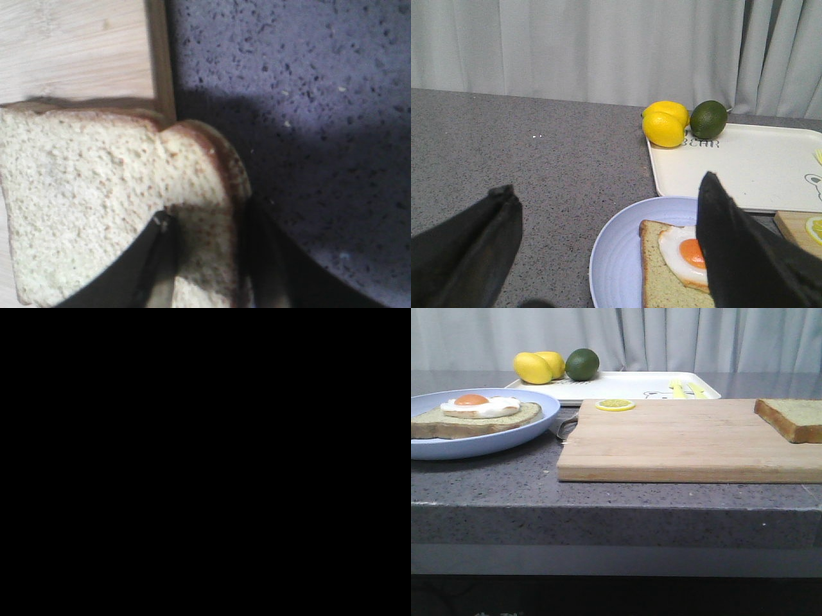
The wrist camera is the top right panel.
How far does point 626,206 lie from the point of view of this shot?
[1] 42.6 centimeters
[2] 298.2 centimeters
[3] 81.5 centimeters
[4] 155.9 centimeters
1
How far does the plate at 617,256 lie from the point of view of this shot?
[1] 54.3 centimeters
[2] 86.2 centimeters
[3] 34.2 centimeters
3
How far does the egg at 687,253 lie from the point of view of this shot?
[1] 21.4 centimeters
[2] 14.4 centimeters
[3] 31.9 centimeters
3
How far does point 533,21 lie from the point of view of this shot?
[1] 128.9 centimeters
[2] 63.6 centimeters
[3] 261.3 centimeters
2
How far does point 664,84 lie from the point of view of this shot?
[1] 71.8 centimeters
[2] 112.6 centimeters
1
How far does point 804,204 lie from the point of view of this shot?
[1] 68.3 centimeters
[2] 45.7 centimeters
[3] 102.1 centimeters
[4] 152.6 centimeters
2
